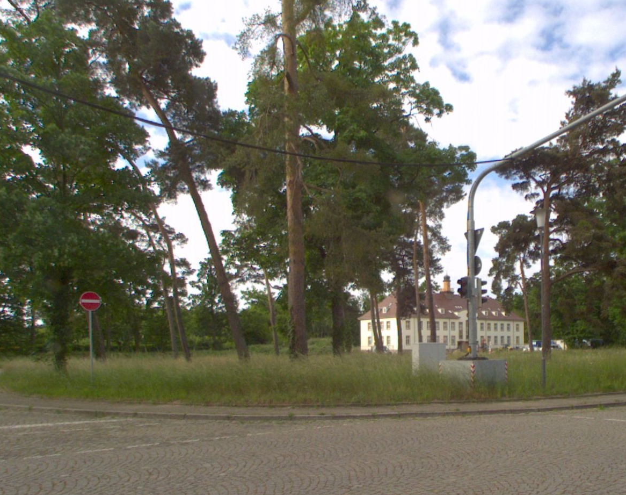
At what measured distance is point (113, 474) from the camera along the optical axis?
661 centimetres

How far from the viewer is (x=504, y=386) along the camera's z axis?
13.6 meters

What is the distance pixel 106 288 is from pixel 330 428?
1663 centimetres

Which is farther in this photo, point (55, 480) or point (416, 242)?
point (416, 242)

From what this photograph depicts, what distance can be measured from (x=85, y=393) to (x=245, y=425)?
773 cm

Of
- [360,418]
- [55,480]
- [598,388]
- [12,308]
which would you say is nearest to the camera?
[55,480]

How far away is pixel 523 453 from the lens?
6634 millimetres

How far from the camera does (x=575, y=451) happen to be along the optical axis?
6.58 m

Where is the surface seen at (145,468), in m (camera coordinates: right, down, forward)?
(-2.19, 2.90, 6.91)

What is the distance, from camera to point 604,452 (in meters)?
6.38

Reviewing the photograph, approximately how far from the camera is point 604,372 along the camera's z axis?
590 inches

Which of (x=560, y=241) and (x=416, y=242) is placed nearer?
(x=560, y=241)

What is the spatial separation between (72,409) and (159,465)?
28.4ft

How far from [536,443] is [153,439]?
22.0ft

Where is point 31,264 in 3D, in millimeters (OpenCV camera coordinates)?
(-10087, 821, 21025)

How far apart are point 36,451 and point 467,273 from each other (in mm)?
11413

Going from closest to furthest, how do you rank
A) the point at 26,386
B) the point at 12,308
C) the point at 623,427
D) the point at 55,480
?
the point at 55,480, the point at 623,427, the point at 26,386, the point at 12,308

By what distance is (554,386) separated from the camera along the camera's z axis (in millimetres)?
14001

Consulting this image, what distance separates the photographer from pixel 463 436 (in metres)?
8.33

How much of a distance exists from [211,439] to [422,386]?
6.83 meters

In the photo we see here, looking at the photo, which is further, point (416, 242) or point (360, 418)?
point (416, 242)

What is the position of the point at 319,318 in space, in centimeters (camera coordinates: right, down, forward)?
(49, 353, 2589)

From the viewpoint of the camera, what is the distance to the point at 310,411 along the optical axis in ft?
41.0
